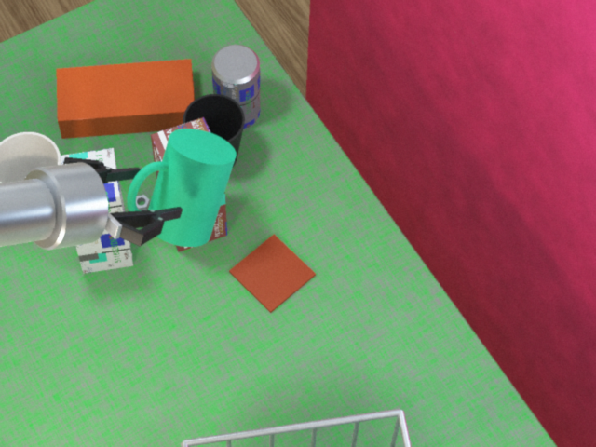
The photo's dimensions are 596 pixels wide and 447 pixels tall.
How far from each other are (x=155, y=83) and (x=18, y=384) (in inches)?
18.39

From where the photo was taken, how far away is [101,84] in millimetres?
1927

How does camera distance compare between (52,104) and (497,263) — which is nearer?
(52,104)

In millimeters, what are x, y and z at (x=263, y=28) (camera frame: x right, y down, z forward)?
(-75, -417, 2920)

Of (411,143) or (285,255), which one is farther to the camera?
(411,143)

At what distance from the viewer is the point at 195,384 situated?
1762 millimetres

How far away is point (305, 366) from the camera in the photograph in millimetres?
1777

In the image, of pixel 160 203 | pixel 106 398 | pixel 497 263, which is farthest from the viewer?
pixel 497 263

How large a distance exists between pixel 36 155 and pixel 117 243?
179 mm

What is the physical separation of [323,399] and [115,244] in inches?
13.26

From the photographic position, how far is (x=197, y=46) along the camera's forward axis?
201.9 centimetres

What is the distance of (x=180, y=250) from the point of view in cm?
185.1

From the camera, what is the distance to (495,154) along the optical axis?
201.2 centimetres

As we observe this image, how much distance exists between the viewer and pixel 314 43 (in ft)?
8.141

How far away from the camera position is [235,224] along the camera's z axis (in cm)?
187.5

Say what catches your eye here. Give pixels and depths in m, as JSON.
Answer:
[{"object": "box", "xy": [123, 98], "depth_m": 1.916}, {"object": "can", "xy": [238, 78], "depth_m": 1.845}]

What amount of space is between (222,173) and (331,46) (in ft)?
3.263

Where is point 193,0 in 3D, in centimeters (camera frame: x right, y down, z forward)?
(-15.8, -33.6, 206.0)
